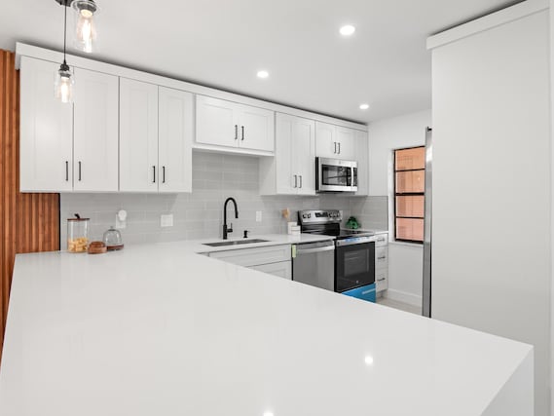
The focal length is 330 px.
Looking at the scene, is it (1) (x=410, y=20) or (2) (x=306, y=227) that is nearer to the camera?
(1) (x=410, y=20)

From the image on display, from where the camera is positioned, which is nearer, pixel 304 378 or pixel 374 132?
pixel 304 378

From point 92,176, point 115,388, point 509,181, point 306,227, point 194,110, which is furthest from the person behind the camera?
point 306,227

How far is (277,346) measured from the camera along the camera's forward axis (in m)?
0.83

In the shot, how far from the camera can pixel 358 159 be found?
4880 millimetres

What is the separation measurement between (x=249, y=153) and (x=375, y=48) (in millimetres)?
1608

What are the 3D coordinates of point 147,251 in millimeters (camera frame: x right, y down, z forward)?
(-1012, 342, 2571)

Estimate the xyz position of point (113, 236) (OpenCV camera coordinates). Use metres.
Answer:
(-1.30, 0.22, 2.61)

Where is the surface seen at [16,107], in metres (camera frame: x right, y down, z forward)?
(-2.02, -0.78, 2.51)

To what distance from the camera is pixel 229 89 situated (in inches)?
134

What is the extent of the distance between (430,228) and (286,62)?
1741 millimetres

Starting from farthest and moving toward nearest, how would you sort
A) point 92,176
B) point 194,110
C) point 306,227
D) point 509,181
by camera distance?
point 306,227 > point 194,110 > point 92,176 > point 509,181

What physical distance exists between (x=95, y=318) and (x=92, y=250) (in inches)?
59.8

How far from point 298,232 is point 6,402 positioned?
361 centimetres

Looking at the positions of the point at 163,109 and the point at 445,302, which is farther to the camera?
the point at 163,109

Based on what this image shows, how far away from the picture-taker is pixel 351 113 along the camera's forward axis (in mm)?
4446

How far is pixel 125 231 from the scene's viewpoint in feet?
9.96

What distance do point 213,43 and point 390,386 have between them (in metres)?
2.46

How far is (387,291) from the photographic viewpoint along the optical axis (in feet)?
15.7

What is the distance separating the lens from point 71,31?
218 centimetres

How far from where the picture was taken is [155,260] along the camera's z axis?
2.13 metres

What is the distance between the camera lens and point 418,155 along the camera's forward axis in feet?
14.9

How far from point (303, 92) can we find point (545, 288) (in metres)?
2.63
